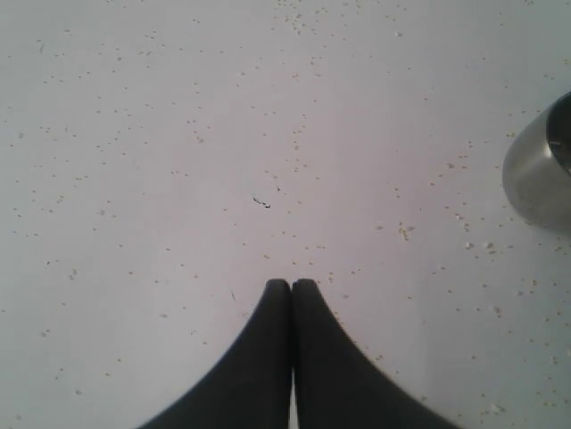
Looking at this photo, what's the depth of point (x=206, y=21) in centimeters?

Approx. 40.7 centimeters.

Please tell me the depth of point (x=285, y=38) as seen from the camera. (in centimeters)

Approx. 39.0 centimeters.

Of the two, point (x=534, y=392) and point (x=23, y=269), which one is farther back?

Point (x=23, y=269).

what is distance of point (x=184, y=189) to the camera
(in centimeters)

Approx. 34.6 centimeters.

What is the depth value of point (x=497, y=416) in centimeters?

Approx. 26.8 centimeters.

